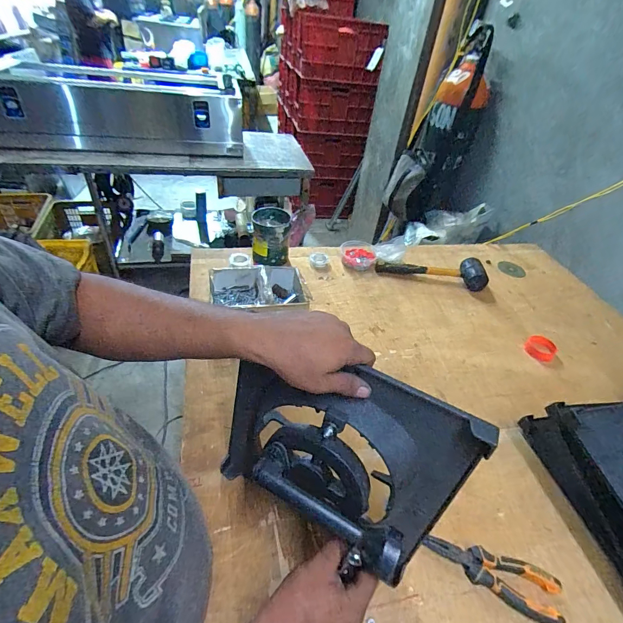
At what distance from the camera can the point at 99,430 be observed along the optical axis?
0.874 ft

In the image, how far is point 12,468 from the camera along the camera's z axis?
0.195 meters

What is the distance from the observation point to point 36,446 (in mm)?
213

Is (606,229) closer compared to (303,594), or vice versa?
(303,594)

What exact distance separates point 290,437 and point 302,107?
2.475m

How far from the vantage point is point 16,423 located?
20.6 cm

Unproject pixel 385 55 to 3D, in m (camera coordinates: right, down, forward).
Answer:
(0.403, -1.393, 1.948)

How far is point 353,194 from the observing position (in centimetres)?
242.1

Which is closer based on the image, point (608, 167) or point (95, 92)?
point (608, 167)

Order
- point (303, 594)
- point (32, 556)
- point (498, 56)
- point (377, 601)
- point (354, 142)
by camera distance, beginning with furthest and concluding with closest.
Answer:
point (354, 142)
point (498, 56)
point (377, 601)
point (303, 594)
point (32, 556)

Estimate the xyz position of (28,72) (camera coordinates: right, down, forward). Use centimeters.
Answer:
(-113.3, -95.7, 143.2)

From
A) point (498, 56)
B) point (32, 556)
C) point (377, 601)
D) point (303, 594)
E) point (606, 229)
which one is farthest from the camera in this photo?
point (498, 56)

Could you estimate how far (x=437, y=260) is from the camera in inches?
45.70

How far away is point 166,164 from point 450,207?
127.9 cm

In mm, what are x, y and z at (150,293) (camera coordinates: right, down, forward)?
(-179, -20, 398)

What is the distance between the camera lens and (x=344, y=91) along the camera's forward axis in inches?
88.70

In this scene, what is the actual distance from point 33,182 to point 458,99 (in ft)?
7.096

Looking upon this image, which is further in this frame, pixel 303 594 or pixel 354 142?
pixel 354 142

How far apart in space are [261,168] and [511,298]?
1231mm

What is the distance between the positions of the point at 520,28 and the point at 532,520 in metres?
1.613

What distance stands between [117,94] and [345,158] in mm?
1421

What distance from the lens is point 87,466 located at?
24.5 centimetres

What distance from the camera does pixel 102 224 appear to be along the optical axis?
200.7cm
